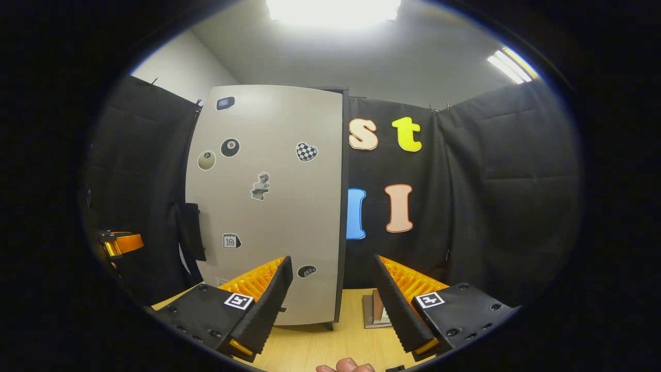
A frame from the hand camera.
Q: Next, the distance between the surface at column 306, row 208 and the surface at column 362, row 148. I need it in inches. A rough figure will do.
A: 27 inches
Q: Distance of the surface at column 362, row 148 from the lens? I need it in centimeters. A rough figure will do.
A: 90 centimeters
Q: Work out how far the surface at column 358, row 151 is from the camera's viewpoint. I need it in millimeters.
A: 894 millimeters
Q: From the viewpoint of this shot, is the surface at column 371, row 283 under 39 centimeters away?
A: no
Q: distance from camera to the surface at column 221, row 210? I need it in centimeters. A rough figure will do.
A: 33 centimeters
